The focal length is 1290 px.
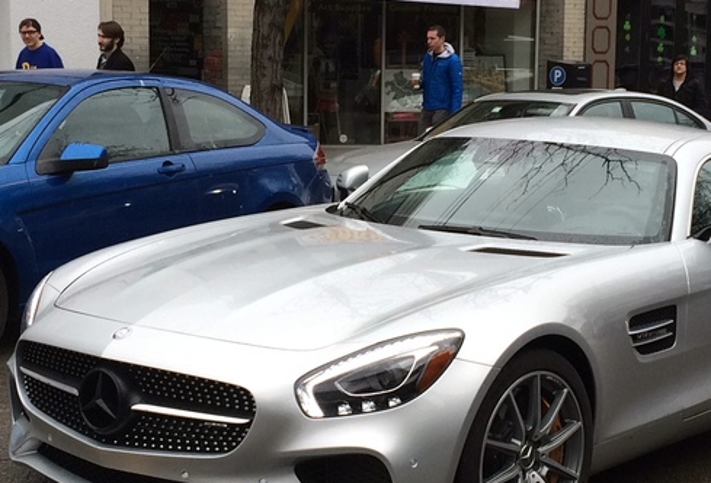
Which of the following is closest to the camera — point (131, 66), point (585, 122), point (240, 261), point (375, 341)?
point (375, 341)

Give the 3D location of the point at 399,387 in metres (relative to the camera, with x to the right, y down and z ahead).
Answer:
(0.13, 0.44, 3.87)

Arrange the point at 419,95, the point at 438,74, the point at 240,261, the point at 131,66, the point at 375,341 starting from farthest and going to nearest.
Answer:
the point at 419,95 > the point at 438,74 > the point at 131,66 > the point at 240,261 > the point at 375,341

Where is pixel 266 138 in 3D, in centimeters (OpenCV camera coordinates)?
(-59, -69, 863)

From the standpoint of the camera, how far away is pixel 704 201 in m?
5.35

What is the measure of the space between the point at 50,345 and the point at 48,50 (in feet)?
27.1

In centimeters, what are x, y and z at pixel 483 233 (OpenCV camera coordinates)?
(51, -3, 512)

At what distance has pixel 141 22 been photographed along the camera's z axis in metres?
15.4

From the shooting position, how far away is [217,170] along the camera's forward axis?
814 cm

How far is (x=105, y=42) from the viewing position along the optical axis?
1166 centimetres

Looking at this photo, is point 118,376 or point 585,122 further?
point 585,122

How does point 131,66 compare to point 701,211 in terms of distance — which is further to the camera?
point 131,66

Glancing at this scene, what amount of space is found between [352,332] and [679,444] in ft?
7.71

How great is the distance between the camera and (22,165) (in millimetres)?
7147

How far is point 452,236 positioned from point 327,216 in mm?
837

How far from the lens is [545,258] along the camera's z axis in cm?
469

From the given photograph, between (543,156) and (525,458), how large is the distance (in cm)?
168

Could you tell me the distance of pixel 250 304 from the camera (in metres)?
4.26

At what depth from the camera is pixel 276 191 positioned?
8.54m

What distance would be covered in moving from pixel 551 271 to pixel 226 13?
12.2 meters

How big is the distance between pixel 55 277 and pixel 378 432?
72.2 inches

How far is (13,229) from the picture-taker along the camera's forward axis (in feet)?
23.1

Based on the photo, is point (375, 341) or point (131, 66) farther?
point (131, 66)
